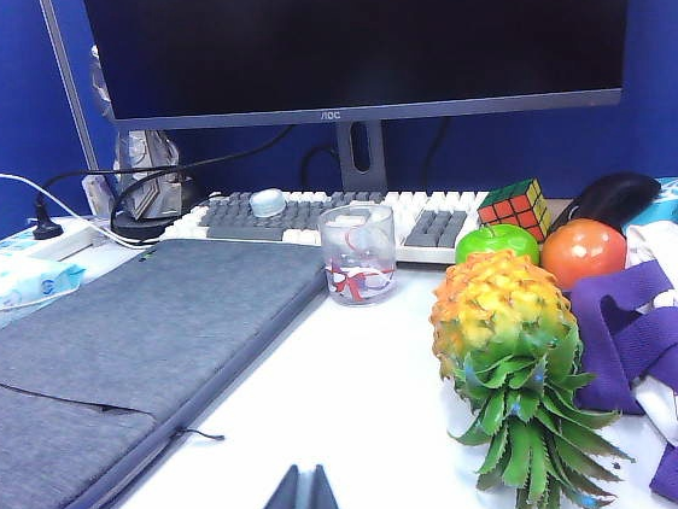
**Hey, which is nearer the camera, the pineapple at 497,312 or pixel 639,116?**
The pineapple at 497,312

